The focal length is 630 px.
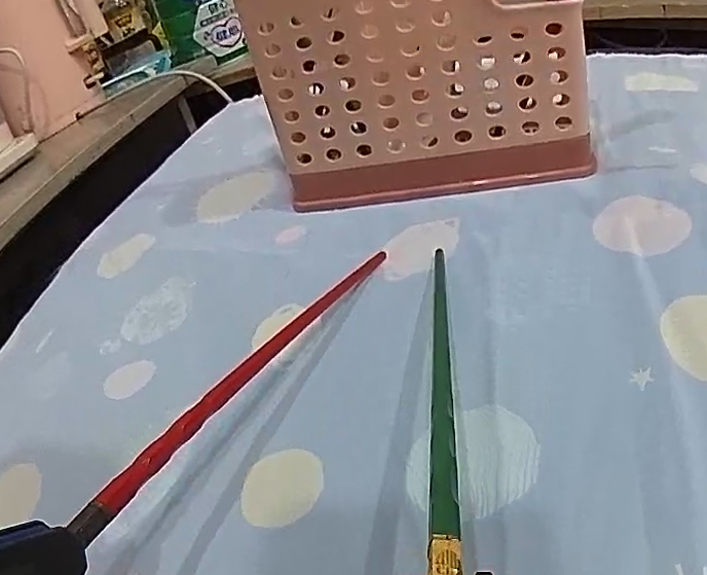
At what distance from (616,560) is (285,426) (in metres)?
0.139

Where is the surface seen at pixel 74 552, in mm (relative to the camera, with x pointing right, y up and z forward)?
(-80, -67, 153)

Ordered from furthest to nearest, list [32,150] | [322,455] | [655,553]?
[32,150], [322,455], [655,553]

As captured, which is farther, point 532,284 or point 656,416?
point 532,284

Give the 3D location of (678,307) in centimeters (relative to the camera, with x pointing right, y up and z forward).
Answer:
(13.2, -0.3, 23.8)

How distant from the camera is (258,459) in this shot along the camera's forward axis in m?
0.241

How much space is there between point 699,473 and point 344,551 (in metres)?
0.119

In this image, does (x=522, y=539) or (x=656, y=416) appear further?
(x=656, y=416)

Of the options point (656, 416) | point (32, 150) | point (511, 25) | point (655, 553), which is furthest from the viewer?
point (32, 150)

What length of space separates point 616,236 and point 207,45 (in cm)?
73.0

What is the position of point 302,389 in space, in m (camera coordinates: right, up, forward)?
(-0.022, -0.042, 0.265)

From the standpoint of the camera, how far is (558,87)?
33.0 centimetres

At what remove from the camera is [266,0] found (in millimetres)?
326

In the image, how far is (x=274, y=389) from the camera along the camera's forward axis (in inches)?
10.67

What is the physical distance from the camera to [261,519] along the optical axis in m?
0.215

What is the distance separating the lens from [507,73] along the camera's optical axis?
32.9 cm

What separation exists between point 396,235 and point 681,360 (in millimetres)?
170

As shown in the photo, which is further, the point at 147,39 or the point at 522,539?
the point at 147,39

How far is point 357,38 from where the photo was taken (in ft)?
1.078

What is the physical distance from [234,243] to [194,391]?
128mm

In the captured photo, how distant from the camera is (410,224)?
1.137ft

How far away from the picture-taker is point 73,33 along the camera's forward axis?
30.90 inches

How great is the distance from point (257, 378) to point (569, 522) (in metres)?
0.154
